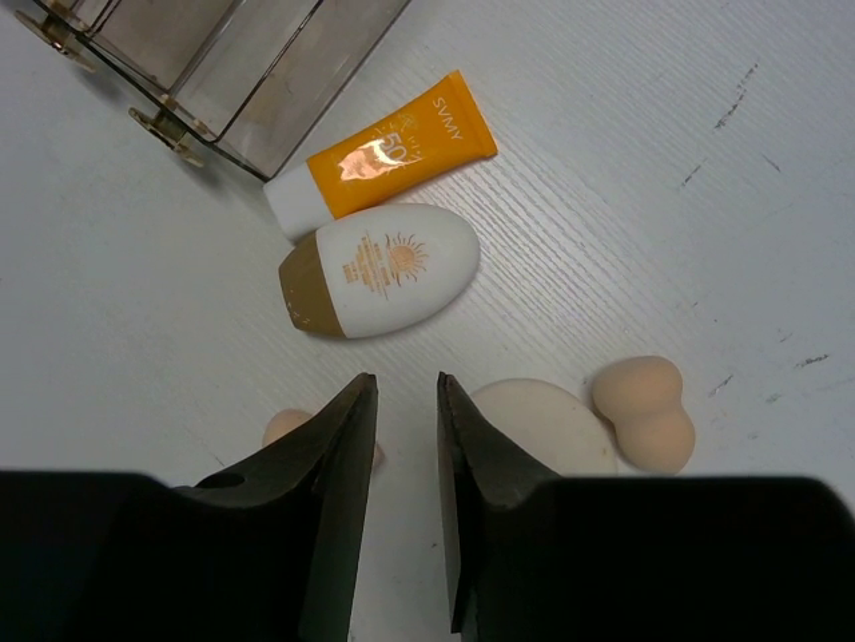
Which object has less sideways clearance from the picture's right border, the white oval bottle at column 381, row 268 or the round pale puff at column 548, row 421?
the round pale puff
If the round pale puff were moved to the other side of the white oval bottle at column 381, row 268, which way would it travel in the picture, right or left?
left
